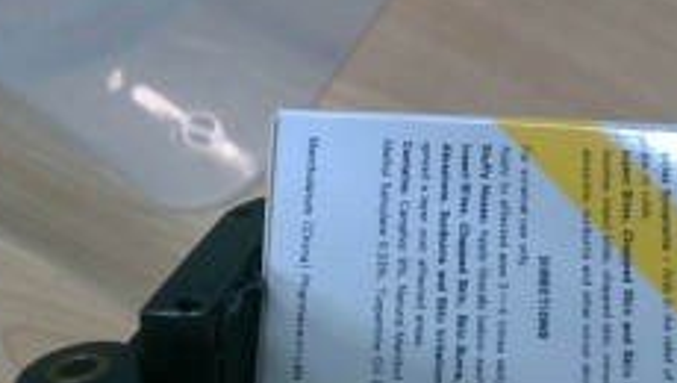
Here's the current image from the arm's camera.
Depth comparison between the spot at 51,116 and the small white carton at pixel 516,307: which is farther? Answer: The spot at 51,116
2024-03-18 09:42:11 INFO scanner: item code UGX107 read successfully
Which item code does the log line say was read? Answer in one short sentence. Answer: The item code read was UGX107.
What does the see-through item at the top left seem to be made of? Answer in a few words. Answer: Clear plastic
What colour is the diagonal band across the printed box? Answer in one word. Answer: Yellow
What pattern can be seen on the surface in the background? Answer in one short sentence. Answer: It has a light brown wood-grain pattern.
